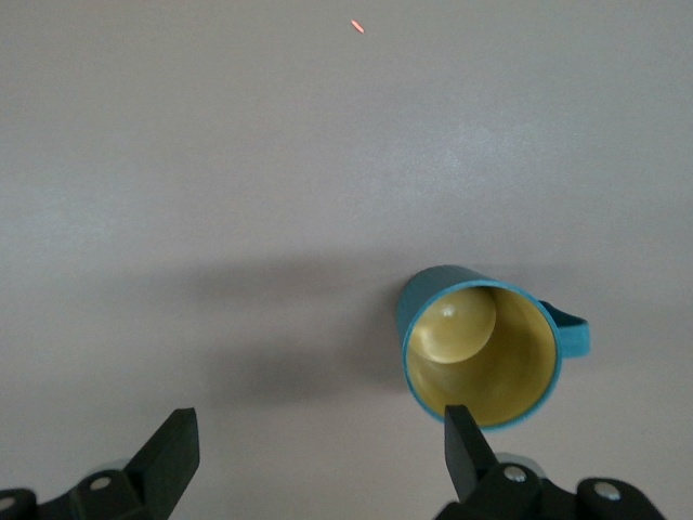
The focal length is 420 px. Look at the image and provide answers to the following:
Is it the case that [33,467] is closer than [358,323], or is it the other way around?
[358,323]

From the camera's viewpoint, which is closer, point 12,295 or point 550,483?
point 550,483

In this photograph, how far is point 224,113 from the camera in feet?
0.98

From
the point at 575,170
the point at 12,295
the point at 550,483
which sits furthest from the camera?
the point at 12,295

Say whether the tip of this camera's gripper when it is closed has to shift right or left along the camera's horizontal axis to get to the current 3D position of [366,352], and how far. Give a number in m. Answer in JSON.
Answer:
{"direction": "right", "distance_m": 0.024}

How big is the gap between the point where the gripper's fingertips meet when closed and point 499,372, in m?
0.15

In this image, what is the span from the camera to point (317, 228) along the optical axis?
306mm

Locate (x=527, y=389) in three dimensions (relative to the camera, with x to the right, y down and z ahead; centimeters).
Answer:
(9.9, 7.1, 23.2)

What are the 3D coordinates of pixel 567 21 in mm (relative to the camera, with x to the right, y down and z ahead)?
(149, -164, 282)

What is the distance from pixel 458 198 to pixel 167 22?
0.24 metres

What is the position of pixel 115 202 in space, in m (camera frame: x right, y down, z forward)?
(-0.175, -0.045, 0.311)

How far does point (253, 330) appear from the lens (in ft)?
1.04

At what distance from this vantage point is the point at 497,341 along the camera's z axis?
291 mm

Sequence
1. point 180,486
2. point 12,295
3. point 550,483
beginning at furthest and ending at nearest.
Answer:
point 12,295 > point 180,486 > point 550,483

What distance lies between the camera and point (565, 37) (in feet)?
0.93

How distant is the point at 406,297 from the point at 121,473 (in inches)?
7.76

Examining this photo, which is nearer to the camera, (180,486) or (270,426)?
(180,486)

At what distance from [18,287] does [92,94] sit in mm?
159

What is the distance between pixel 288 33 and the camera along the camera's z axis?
29.2 cm

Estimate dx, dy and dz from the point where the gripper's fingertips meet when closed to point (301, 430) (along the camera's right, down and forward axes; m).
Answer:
(-0.026, 0.071, 0.160)

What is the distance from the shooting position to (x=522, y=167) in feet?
0.97

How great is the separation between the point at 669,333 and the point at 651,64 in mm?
189

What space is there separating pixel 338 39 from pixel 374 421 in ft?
0.92

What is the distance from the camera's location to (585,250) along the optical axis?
0.30 m

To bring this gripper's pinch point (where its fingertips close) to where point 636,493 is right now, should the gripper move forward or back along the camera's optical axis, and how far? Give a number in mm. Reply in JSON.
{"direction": "back", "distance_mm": 69}

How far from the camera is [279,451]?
1.072 feet

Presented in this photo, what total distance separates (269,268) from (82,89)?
18.8 centimetres
